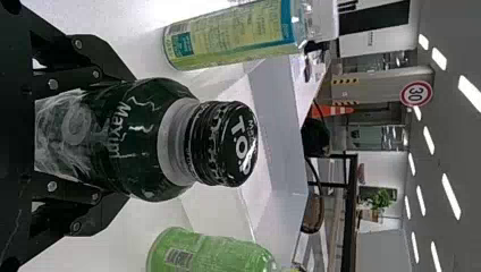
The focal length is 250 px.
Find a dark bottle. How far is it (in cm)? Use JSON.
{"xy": [131, 138], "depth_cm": 9.3}
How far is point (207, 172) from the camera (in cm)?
9.0
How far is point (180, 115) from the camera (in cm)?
9.9
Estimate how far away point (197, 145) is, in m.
0.090
